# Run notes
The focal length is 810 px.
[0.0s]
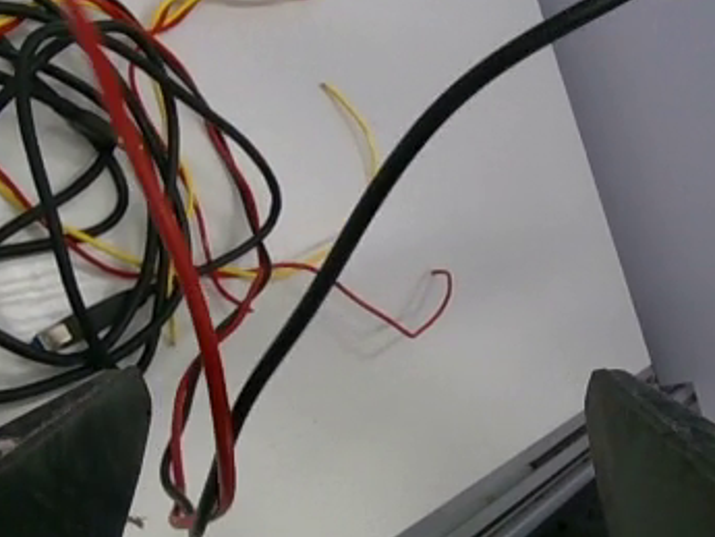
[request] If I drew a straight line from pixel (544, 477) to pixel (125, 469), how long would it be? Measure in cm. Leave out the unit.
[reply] 47.7
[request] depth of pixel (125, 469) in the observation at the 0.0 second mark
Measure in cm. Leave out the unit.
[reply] 13.9
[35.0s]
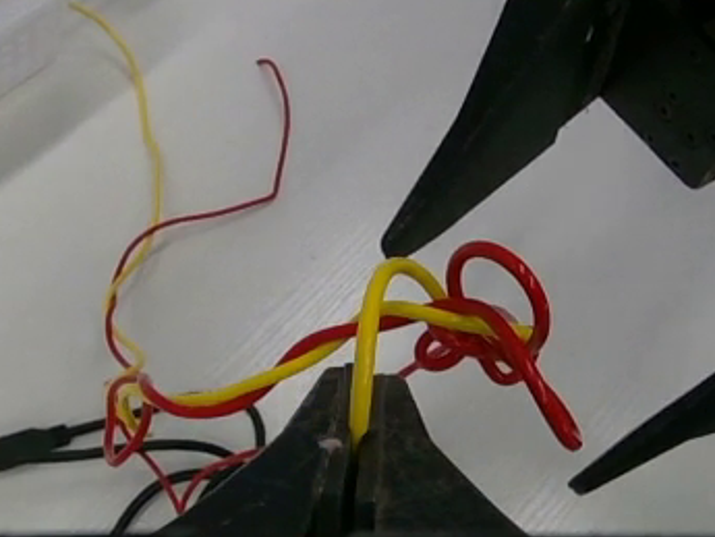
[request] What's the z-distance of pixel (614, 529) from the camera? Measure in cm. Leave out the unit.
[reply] 42.5
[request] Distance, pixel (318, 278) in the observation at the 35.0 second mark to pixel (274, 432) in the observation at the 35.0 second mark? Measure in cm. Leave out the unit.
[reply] 8.7
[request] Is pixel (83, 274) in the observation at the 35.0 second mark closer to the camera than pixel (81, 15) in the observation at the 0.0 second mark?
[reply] no
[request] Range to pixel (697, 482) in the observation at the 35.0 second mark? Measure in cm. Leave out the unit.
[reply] 44.2
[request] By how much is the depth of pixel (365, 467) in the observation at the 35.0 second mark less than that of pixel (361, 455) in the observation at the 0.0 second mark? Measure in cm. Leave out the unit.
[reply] 35.3
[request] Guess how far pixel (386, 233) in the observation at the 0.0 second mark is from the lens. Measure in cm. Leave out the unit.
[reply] 50.9
